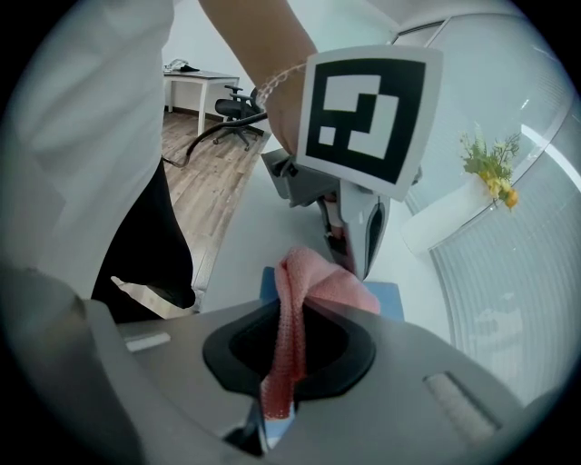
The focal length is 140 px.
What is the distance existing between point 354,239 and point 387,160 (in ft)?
0.226

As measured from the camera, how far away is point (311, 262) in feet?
0.374

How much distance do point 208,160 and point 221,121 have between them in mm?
1350

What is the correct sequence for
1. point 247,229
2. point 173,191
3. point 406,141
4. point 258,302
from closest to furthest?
point 406,141 < point 258,302 < point 247,229 < point 173,191

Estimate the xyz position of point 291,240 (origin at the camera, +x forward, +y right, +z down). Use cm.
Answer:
(15.5, 0.0, 1.2)

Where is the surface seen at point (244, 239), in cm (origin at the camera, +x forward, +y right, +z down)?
(13.3, -4.7, 1.0)

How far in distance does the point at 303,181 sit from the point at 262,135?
2632 mm

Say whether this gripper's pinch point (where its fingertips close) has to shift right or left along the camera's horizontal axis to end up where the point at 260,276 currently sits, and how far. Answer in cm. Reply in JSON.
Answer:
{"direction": "left", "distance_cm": 2.2}

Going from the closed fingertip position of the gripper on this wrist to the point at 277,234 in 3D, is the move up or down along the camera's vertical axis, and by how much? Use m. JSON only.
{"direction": "up", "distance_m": 0.047}

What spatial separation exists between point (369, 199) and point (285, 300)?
3.80 inches

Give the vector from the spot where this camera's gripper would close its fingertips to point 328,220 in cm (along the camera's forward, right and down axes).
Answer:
(1.2, 3.9, -6.1)

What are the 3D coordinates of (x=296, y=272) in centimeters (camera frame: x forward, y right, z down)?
(10.4, 0.4, 3.3)

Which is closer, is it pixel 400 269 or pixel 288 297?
pixel 288 297

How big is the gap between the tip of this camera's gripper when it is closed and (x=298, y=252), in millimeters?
36

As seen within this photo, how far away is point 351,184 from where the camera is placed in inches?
2.93

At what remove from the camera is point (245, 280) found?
0.371ft

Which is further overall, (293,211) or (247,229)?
(293,211)

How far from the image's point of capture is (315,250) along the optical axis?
6.31 inches

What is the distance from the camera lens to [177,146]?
1.281m

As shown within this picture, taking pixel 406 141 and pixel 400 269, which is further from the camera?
pixel 400 269

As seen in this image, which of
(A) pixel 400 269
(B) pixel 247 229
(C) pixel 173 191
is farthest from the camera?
(C) pixel 173 191

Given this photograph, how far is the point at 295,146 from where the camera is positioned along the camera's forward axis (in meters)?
0.085

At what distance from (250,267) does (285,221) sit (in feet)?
0.233

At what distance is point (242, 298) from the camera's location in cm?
10.4

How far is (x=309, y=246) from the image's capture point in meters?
0.160

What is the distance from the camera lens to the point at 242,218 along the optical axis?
5.71 inches

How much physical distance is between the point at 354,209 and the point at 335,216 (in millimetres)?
26
